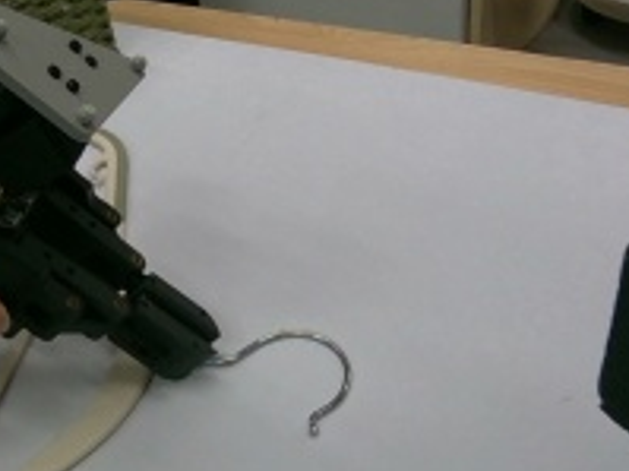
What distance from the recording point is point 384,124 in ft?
1.400

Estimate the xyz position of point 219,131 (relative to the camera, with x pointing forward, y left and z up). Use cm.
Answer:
(44.1, 6.2, 6.8)

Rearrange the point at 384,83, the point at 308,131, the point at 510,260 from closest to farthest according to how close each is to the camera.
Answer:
the point at 510,260 → the point at 308,131 → the point at 384,83

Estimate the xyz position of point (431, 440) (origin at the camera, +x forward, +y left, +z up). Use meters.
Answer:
(0.251, -0.041, -0.073)

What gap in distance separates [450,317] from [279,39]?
1.175ft

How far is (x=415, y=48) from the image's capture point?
0.550 m

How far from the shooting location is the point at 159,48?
0.560 metres

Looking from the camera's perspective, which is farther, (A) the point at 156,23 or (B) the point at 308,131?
(A) the point at 156,23

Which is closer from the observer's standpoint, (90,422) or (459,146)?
(90,422)

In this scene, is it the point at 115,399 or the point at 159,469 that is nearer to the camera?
the point at 159,469

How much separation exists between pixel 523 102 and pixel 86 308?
11.80 inches

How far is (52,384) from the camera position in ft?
0.923

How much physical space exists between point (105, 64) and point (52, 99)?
0.113 ft

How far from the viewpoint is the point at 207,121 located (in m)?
0.453

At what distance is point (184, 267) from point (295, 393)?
0.320 feet

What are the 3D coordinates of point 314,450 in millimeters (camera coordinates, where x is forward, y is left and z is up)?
(250, 1, -78)

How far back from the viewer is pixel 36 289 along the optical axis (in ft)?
0.768

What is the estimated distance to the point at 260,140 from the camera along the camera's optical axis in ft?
1.400

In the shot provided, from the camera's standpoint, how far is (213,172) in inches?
15.87

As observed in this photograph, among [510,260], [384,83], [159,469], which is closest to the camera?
[159,469]

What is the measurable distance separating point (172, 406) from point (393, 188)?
0.562 ft

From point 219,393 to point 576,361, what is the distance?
13.8cm

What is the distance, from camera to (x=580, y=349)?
0.918ft
